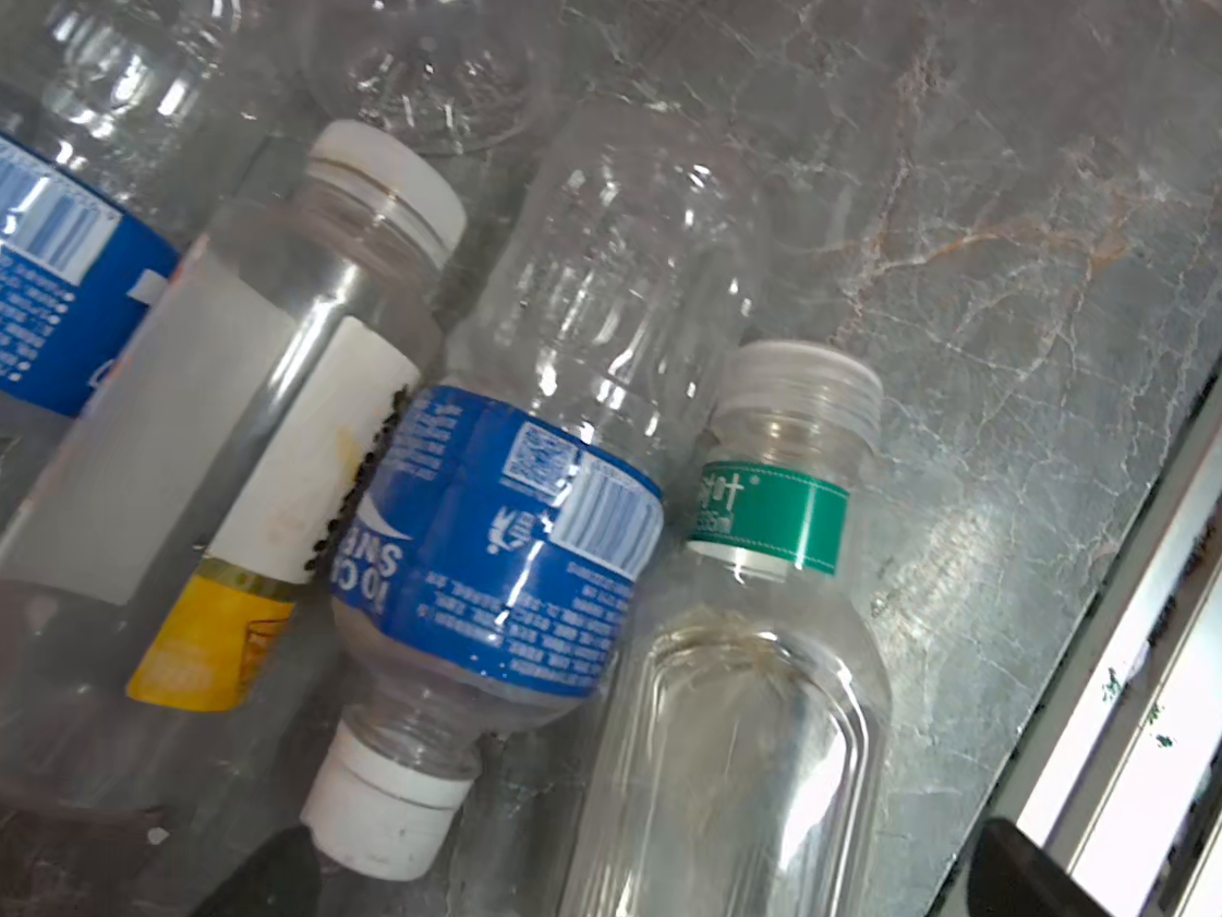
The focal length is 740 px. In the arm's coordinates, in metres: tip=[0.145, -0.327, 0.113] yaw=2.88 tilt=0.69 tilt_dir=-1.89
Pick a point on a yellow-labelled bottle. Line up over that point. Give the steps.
Yellow-labelled bottle: at (194, 499)
Where the gripper would land: (617, 744)
Error right in the image: about -0.087 m
Error up in the image: about 0.052 m
Image right, in the arm's axes = (cos(yaw), sin(yaw)) = (cos(2.88), sin(2.88)) = (-0.966, 0.259)
Image up, in the arm's axes = (-sin(yaw), cos(yaw)) = (-0.259, -0.966)
Move = error right * image right + error up * image up = -0.087 * (-0.966, 0.259) + 0.052 * (-0.259, -0.966) = (0.071, -0.073) m
Goal = tip + move = (0.145, -0.327) + (0.071, -0.073) = (0.216, -0.400) m
Length of the move = sqrt(0.071^2 + (-0.073)^2) = 0.102 m
Lined up already (within 0.02 m)? 0.102 >= 0.02, so no
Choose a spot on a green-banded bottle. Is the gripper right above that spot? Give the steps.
Green-banded bottle: at (736, 725)
Where the gripper would land: (617, 744)
Error right in the image: about 0.022 m
Error up in the image: about 0.010 m
Image right, in the arm's axes = (cos(yaw), sin(yaw)) = (cos(2.88), sin(2.88)) = (-0.966, 0.259)
Image up, in the arm's axes = (-sin(yaw), cos(yaw)) = (-0.259, -0.966)
Move = error right * image right + error up * image up = 0.022 * (-0.966, 0.259) + 0.010 * (-0.259, -0.966) = (-0.024, -0.004) m
Goal = tip + move = (0.145, -0.327) + (-0.024, -0.004) = (0.121, -0.331) m
Length of the move = sqrt((-0.024)^2 + (-0.004)^2) = 0.024 m
Lined up (within 0.02 m)? 0.024 >= 0.02, so no
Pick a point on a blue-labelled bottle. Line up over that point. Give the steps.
Blue-labelled bottle: at (499, 545)
Where the gripper would land: (617, 744)
Error right in the image: about -0.025 m
Error up in the image: about 0.043 m
Image right, in the arm's axes = (cos(yaw), sin(yaw)) = (cos(2.88), sin(2.88)) = (-0.966, 0.259)
Image up, in the arm's axes = (-sin(yaw), cos(yaw)) = (-0.259, -0.966)
Move = error right * image right + error up * image up = -0.025 * (-0.966, 0.259) + 0.043 * (-0.259, -0.966) = (0.013, -0.048) m
Goal = tip + move = (0.145, -0.327) + (0.013, -0.048) = (0.158, -0.375) m
Length of the move = sqrt(0.013^2 + (-0.048)^2) = 0.050 m
Lined up already (within 0.02 m)? 0.050 >= 0.02, so no
